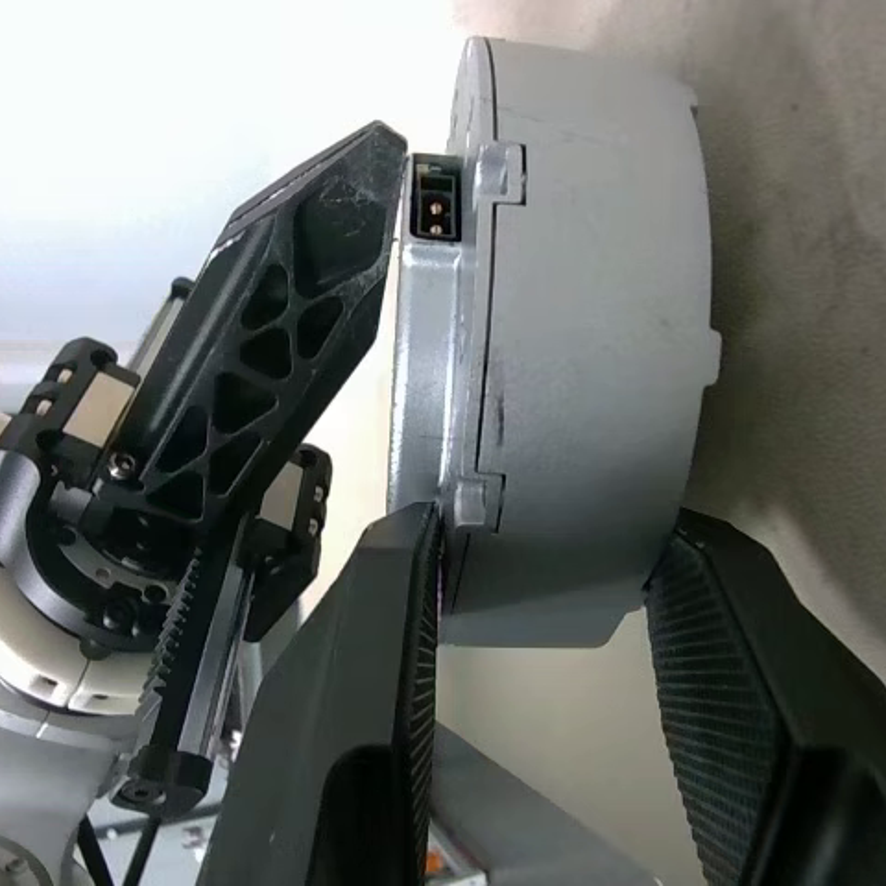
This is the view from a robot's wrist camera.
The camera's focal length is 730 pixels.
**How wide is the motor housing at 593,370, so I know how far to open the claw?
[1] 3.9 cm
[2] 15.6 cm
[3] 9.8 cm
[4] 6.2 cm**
[1]

